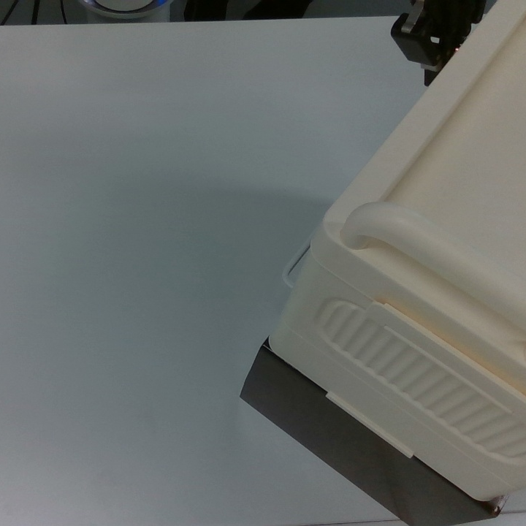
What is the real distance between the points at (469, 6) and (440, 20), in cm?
3.6
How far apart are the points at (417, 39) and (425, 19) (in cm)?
3.7
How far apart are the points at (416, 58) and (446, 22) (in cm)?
3.8
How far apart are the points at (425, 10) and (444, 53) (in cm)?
5.9
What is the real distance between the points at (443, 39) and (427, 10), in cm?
4.2
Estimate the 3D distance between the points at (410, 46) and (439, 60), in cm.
5.1
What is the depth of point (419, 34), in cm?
54.9
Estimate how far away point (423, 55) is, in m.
0.58
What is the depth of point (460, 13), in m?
0.59
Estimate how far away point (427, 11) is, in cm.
55.5
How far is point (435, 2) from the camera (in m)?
0.55
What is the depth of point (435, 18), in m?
0.57
